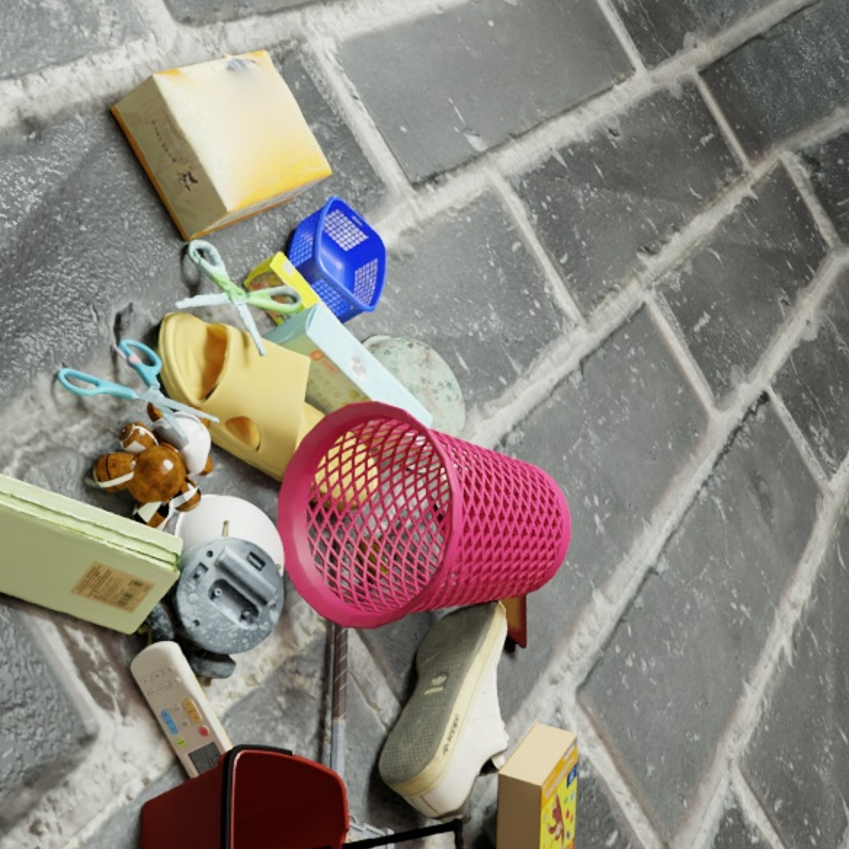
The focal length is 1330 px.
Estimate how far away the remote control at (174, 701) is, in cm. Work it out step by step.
Opposite edges: (145, 646), (211, 768)
Physical size across the line of sight ≈ 10.2 cm
Size in the image = sqrt((211 - 145)^2 + (768 - 646)^2) = 139 px
Distance from the camera = focal length * physical size / size in the image = 1330 * 10.2 / 139 = 97.6 cm
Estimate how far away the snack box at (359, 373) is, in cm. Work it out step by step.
Opposite edges: (312, 306), (431, 428)
Physical size across the line of sight ≈ 16.0 cm
Size in the image = sqrt((431 - 312)^2 + (428 - 306)^2) = 170 px
Distance from the camera = focal length * physical size / size in the image = 1330 * 16.0 / 170 = 125.2 cm
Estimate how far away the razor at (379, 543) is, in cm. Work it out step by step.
Opposite edges: (377, 508), (375, 578)
Physical size across the line of sight ≈ 6.6 cm
Size in the image = sqrt((377 - 375)^2 + (578 - 508)^2) = 70 px
Distance from the camera = focal length * physical size / size in the image = 1330 * 6.6 / 70 = 125.4 cm
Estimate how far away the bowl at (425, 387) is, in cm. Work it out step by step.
Opposite edges: (375, 335), (460, 435)
Physical size across the line of sight ≈ 13.6 cm
Size in the image = sqrt((460 - 375)^2 + (435 - 335)^2) = 131 px
Distance from the camera = focal length * physical size / size in the image = 1330 * 13.6 / 131 = 138.1 cm
